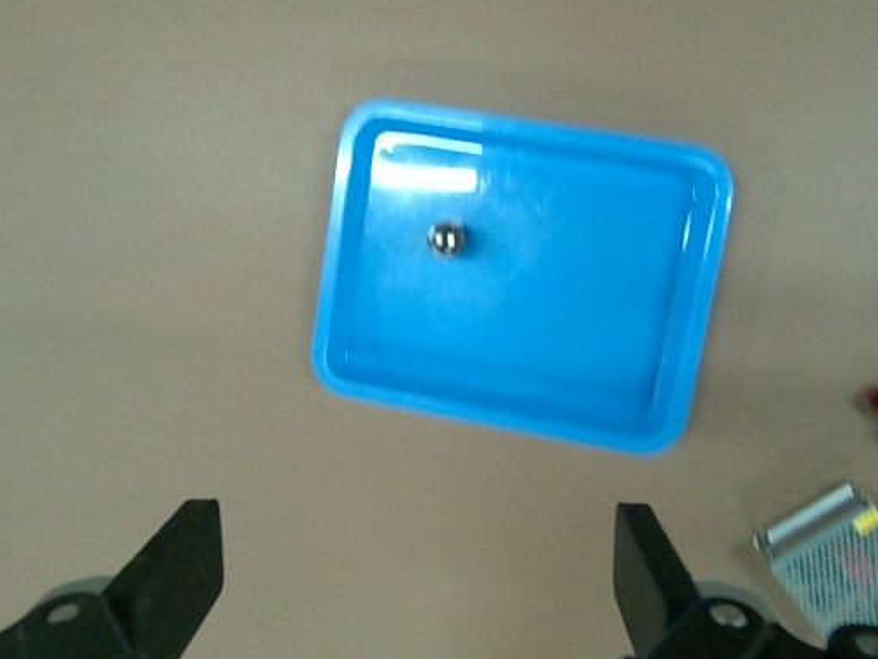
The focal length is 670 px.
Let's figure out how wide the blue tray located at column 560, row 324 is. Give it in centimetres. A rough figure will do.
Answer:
around 33 cm
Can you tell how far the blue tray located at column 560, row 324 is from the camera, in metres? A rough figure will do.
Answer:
around 0.60 m
